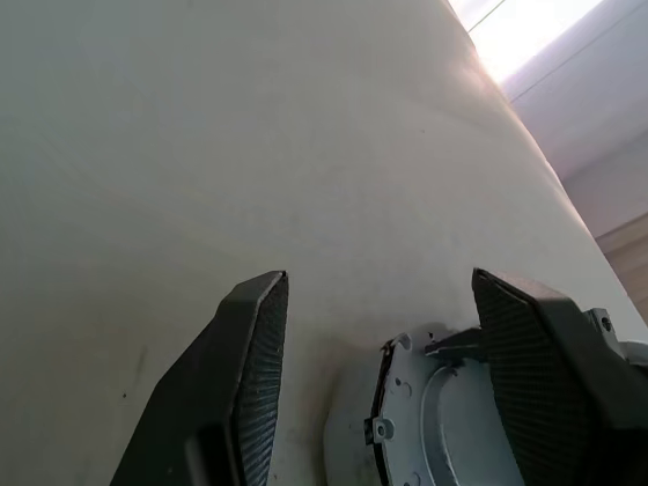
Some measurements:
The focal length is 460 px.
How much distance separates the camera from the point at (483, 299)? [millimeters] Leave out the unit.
102
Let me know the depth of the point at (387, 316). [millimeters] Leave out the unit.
217
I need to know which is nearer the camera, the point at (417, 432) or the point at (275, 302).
point at (275, 302)
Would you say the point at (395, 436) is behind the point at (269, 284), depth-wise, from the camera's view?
Yes
